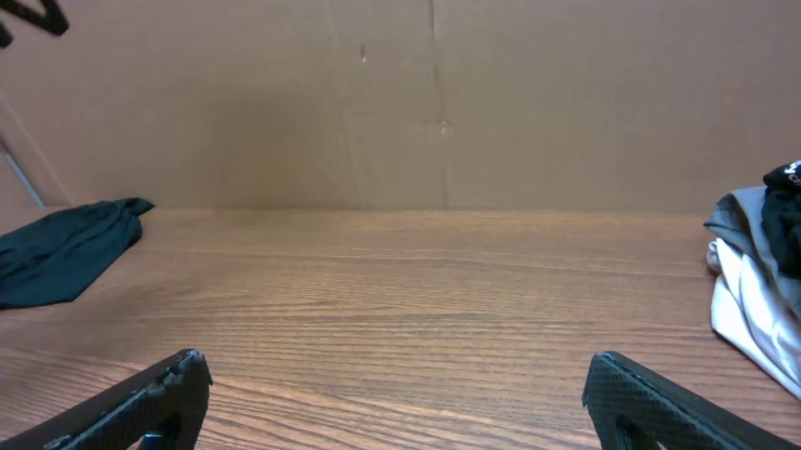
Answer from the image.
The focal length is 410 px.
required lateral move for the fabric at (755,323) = right
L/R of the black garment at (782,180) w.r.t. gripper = right
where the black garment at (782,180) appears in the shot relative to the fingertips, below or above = above
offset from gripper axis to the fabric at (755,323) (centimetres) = 28.2 right, 13.3 down
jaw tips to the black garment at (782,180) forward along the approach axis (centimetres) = 25.7
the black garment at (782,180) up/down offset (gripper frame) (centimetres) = 3.8 down
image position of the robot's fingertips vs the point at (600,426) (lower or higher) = higher
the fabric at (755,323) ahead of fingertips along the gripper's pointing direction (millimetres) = 186
